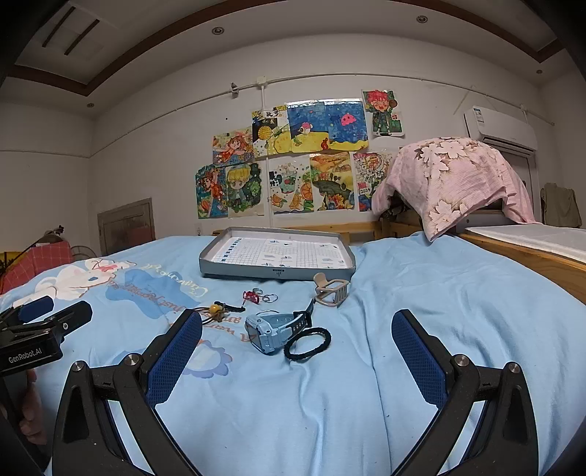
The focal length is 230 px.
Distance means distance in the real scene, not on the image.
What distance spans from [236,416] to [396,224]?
3.763 ft

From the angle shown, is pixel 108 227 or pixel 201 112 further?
pixel 108 227

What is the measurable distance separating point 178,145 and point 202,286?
1490mm

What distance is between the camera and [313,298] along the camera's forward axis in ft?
1.237

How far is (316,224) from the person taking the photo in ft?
4.554

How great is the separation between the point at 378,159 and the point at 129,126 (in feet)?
7.158

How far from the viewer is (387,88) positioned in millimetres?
1164

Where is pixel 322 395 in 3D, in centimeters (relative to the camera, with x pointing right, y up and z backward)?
(2.3, -12.5, -16.0)

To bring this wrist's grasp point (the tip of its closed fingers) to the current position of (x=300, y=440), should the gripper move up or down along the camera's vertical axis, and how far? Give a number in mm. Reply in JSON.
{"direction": "down", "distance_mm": 97}

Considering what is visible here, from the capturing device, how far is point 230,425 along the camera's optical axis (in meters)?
0.122

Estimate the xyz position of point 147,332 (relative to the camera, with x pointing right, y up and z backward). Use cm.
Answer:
(-20.8, -12.0, -25.1)

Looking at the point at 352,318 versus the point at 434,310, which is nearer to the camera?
the point at 434,310

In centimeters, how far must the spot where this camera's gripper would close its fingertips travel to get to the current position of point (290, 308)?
22.8

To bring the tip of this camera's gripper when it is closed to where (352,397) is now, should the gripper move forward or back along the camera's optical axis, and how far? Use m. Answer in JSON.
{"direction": "forward", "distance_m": 0.027}

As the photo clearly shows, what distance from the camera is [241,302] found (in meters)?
0.385

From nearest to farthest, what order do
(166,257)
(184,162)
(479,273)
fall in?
(479,273)
(166,257)
(184,162)

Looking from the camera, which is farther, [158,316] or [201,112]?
[201,112]

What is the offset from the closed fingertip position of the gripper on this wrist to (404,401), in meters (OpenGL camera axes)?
(0.090, -0.091, -0.009)

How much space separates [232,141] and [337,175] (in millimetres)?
743

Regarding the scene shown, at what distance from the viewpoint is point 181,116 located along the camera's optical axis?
139.4 cm

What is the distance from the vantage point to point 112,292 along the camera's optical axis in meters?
0.301

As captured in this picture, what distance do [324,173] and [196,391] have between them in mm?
1337

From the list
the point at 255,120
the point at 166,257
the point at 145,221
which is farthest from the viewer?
the point at 145,221

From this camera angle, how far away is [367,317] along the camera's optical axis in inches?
10.79

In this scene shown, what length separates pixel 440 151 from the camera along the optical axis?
572 mm

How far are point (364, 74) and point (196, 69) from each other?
1344mm

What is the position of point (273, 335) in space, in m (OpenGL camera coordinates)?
(-0.024, -0.098, -0.235)
